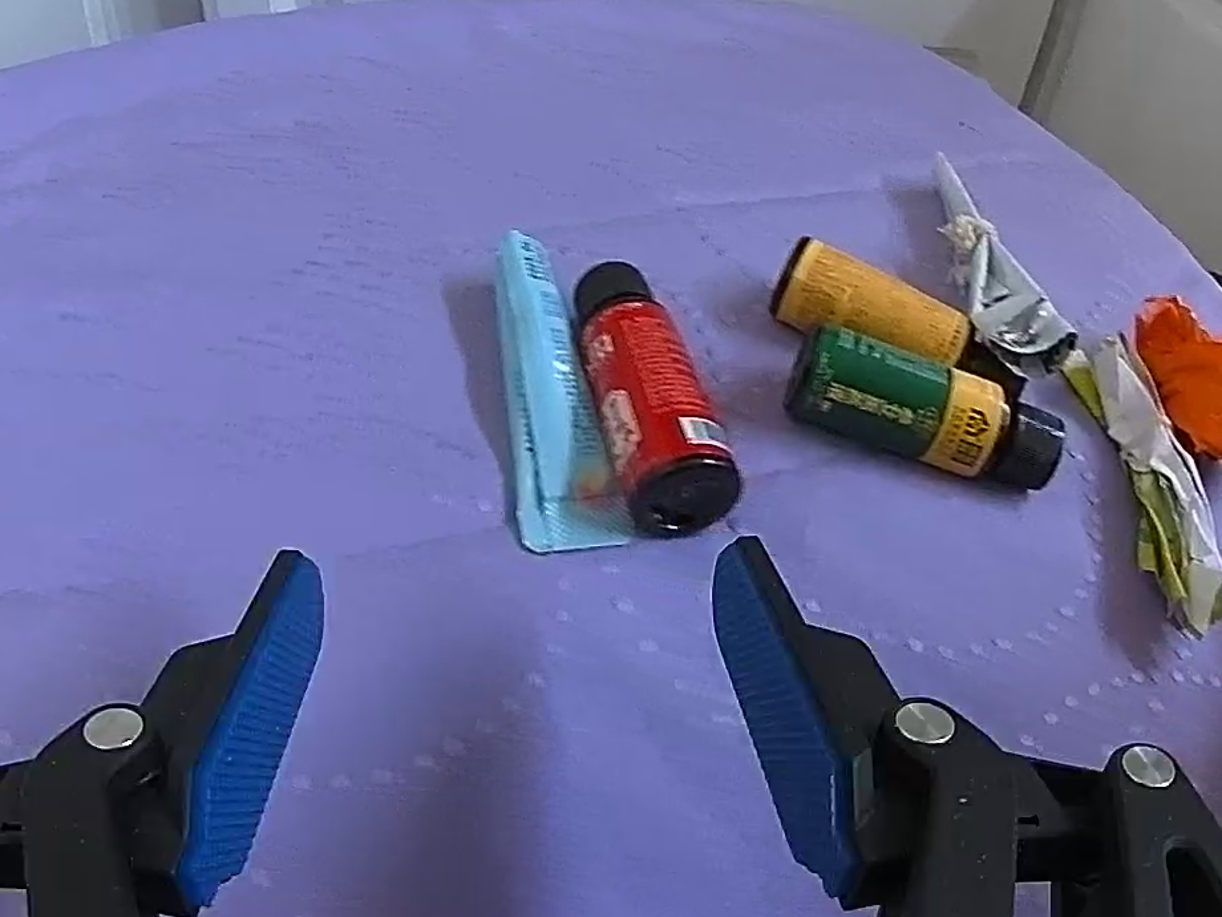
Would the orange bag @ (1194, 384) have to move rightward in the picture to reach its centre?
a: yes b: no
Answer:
b
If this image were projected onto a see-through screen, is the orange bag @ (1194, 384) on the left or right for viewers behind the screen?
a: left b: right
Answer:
a
